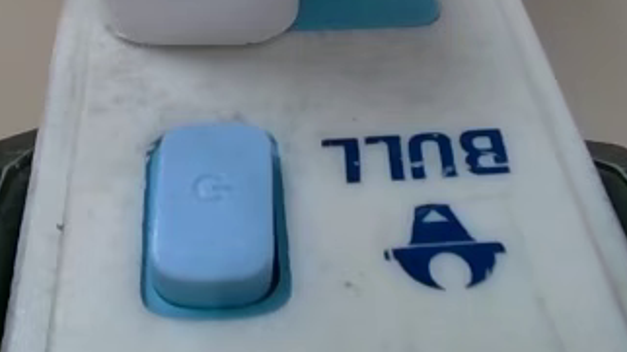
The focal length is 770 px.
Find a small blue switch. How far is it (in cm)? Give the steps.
Pixel: (211, 244)
Endpoints: (148, 215), (273, 215)
Size in the image = 273 - 148 = 125 px
Actual size ≈ 1.1 cm
Distance from the camera = focal length × actual size / size in the image = 770 × 1.1 / 125 = 6.8 cm
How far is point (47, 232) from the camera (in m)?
0.069
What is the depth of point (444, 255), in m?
0.068
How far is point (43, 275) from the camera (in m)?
0.066
